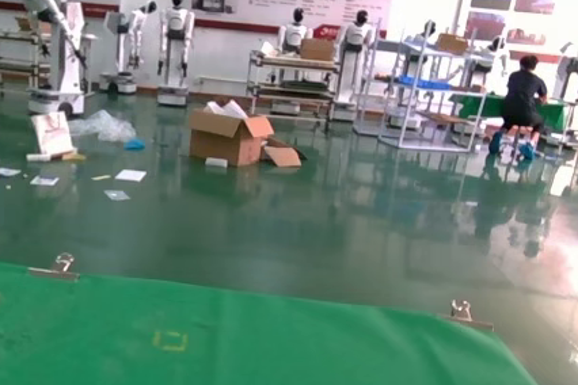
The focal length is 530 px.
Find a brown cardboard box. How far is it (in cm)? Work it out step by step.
Location: (224, 137)
Endpoints: (191, 136), (261, 142)
Size in pixels = √((261 - 191)² + (142 - 136)²) = 70 px
True size ≈ 57.7 cm
Distance = focal length × true size / size in pixels = 530 × 57.7 / 70 = 436.9 cm
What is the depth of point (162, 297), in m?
0.733
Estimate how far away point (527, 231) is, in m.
3.943
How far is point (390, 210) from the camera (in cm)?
407.2
